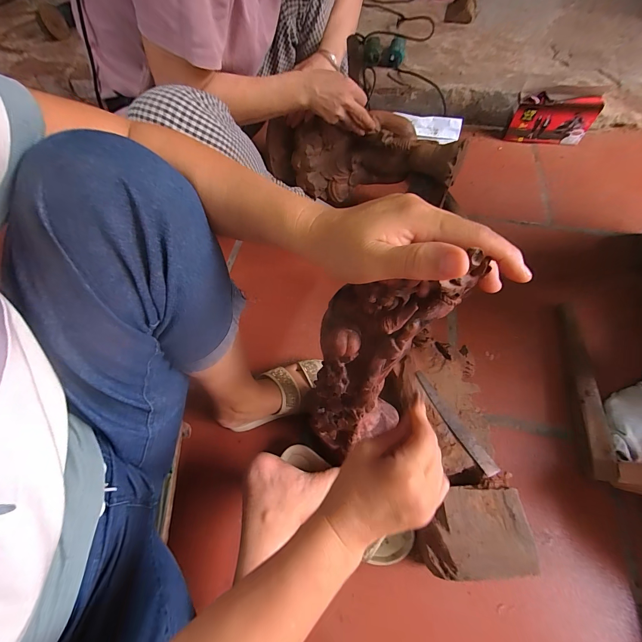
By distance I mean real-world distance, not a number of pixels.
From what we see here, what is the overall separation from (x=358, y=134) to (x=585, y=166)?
2.244 ft

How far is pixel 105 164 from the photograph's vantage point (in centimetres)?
18.9

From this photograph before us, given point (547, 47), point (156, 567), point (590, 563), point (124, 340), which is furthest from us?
point (547, 47)

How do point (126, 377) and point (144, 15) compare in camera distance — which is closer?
point (126, 377)

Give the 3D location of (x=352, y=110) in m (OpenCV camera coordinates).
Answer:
(0.057, -0.384, 0.567)

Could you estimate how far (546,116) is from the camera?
0.851 meters

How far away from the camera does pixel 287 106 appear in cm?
55.6

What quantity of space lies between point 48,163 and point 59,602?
339 millimetres

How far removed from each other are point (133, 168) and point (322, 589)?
1.067 feet

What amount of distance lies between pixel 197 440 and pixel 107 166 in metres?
0.482

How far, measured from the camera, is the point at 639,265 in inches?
26.19

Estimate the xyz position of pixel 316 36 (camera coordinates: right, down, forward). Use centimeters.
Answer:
(-1.0, -57.4, 62.6)

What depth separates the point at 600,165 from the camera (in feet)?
2.769

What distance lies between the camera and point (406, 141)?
2.113 feet

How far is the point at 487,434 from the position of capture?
462mm

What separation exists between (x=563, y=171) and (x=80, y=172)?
1.087 metres

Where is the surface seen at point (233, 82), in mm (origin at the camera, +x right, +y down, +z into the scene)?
(-149, -407, 530)

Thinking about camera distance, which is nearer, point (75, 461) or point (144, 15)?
point (75, 461)

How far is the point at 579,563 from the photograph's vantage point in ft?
1.490

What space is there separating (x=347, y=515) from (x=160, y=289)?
0.224 m

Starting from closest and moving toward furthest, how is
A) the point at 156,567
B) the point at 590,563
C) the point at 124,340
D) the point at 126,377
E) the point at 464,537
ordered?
the point at 124,340 < the point at 126,377 < the point at 156,567 < the point at 464,537 < the point at 590,563

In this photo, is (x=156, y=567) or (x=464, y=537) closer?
(x=156, y=567)

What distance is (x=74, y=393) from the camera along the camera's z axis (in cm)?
27.5
